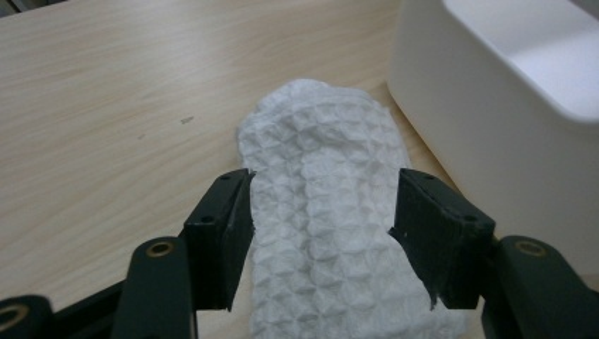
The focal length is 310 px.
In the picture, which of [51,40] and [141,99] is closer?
[141,99]

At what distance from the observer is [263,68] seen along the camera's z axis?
242 mm

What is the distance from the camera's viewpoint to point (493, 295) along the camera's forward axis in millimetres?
64

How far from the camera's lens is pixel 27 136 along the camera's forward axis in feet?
0.682

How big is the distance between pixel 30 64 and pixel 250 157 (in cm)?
22.0

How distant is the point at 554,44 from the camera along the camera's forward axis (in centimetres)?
23.5

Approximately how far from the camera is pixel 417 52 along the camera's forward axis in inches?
6.92

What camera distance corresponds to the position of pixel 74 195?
18.3 cm

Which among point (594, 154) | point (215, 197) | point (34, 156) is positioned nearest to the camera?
point (215, 197)

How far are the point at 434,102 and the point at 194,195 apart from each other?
15.1 cm

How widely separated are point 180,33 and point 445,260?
10.91 inches

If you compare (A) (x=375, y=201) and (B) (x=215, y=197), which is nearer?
(B) (x=215, y=197)

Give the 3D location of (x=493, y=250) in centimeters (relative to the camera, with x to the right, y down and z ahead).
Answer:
(4.4, 1.8, 6.8)

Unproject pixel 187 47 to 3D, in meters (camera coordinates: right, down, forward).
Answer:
(-0.094, -0.103, 0.257)

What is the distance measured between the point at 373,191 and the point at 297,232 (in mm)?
45

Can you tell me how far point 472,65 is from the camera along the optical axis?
5.61 inches

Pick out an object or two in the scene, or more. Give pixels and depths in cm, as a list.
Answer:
- white waffle cloth (332, 212): 14.5 cm

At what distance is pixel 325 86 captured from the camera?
0.180 metres
